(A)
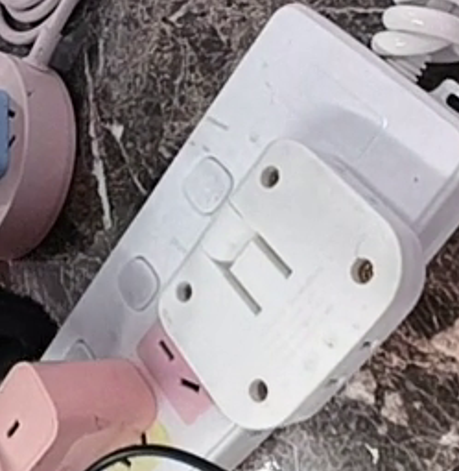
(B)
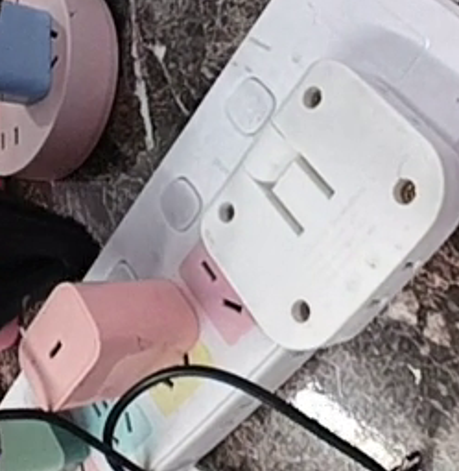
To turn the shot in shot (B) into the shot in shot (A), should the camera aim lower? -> No.
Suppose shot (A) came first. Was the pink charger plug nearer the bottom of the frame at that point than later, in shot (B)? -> Yes.
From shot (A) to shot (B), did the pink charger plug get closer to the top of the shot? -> Yes.
